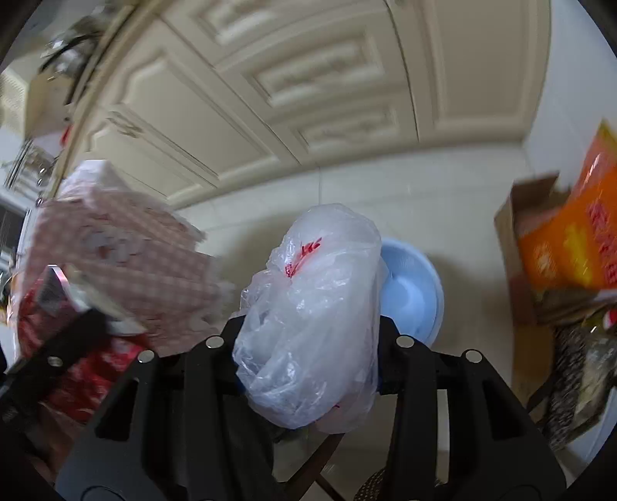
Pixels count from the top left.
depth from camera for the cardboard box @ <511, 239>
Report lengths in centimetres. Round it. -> 38 centimetres
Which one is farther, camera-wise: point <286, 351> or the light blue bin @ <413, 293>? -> the light blue bin @ <413, 293>
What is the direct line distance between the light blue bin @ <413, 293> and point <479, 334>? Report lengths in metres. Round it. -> 0.25 metres
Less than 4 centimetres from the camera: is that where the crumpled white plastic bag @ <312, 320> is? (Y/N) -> N
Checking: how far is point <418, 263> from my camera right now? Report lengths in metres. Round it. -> 0.40 metres
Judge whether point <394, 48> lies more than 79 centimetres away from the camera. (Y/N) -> N
